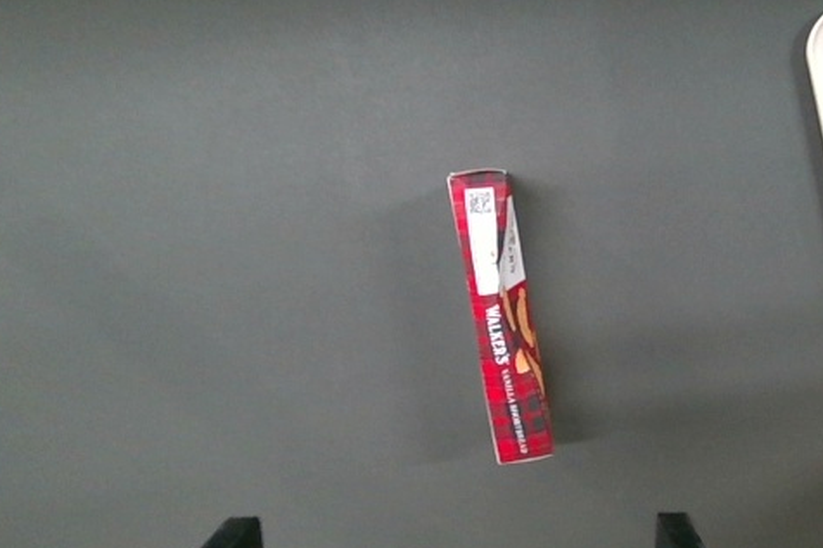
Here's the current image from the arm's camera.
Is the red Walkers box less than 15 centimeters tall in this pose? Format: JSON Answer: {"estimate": true}
